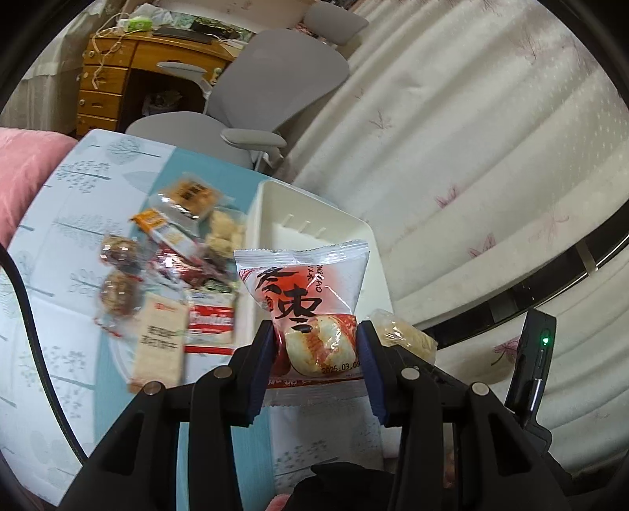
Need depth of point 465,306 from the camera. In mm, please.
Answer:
297 millimetres
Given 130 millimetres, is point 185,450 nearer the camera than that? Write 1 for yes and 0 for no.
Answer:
0
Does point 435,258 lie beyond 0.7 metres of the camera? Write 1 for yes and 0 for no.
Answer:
0
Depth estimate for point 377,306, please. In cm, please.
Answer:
42.4 centimetres
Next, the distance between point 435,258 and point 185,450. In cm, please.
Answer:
44.2 centimetres
